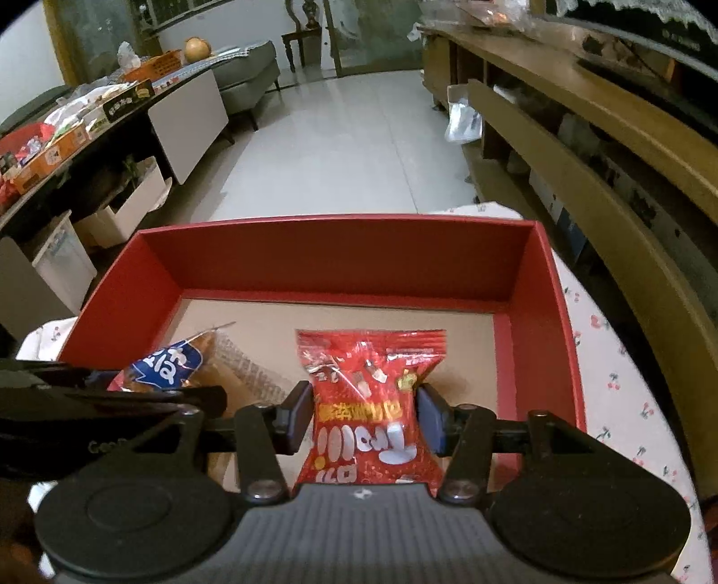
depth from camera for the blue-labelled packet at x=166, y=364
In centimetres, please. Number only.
15.6

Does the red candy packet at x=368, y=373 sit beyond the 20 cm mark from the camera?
no

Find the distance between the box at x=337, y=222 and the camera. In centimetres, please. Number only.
18.6

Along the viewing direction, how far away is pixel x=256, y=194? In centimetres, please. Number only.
94.0

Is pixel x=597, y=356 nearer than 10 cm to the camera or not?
no

